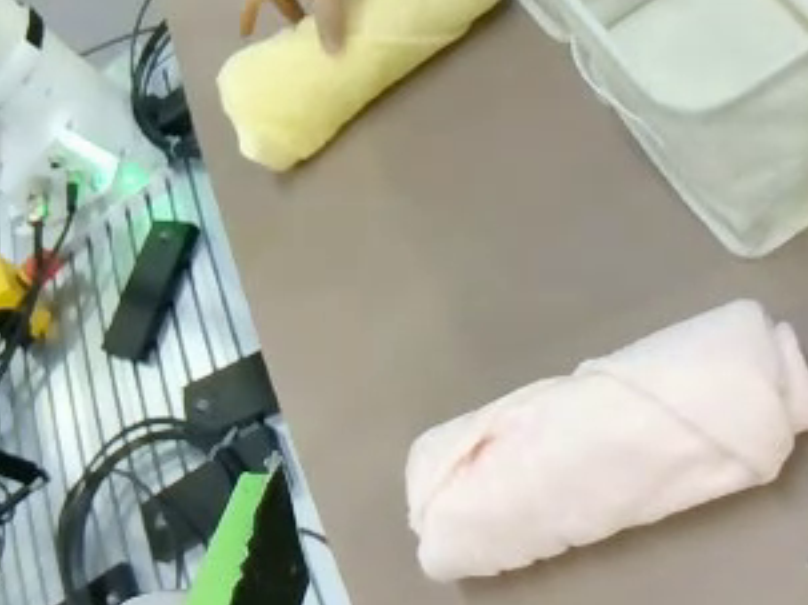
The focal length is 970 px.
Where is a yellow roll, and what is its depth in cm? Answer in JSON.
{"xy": [286, 91], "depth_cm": 67.2}
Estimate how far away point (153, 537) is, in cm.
78.1
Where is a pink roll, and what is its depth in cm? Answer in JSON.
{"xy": [684, 419], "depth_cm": 44.4}
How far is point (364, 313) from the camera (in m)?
0.636
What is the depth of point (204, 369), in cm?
86.1
